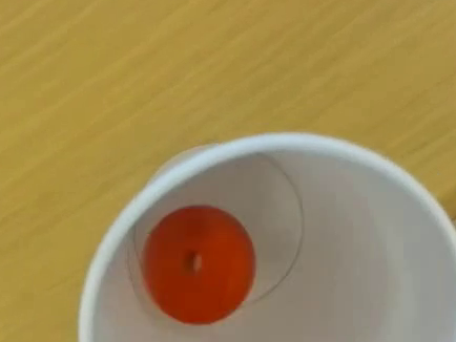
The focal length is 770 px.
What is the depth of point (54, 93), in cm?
26.6
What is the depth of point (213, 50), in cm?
26.2
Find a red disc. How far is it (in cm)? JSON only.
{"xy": [216, 286], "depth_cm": 24.9}
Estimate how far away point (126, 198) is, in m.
0.278
